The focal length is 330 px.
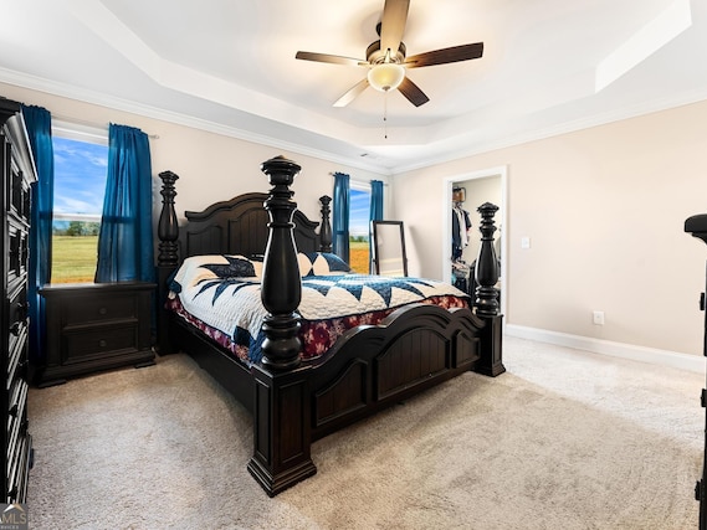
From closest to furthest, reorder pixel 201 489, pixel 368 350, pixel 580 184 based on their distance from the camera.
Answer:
pixel 201 489
pixel 368 350
pixel 580 184

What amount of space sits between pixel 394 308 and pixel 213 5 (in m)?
2.28

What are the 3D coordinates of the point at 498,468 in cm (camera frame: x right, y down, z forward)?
(67, 95, 154)

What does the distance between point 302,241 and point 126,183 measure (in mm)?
1882

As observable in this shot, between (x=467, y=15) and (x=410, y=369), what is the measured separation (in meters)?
2.36

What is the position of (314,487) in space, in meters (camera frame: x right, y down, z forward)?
(-0.17, 0.95, 1.40)

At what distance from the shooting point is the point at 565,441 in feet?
5.80

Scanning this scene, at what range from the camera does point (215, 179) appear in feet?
11.8

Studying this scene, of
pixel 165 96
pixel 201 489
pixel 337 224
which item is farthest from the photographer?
pixel 337 224

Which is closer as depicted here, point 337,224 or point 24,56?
point 24,56

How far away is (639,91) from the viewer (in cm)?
284

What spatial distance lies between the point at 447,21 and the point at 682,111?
232 centimetres

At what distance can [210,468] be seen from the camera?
4.94 feet

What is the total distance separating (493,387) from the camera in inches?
95.0

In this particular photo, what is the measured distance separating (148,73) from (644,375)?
467 centimetres

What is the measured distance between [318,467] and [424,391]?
0.99m

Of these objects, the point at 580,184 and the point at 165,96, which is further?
the point at 580,184

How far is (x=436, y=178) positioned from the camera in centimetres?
479

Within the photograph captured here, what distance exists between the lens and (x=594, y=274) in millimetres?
3400

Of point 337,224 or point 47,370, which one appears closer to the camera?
point 47,370

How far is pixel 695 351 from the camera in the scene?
113 inches

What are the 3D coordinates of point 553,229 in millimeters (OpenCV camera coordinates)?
(2202, -397, 3662)

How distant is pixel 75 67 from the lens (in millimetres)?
2439
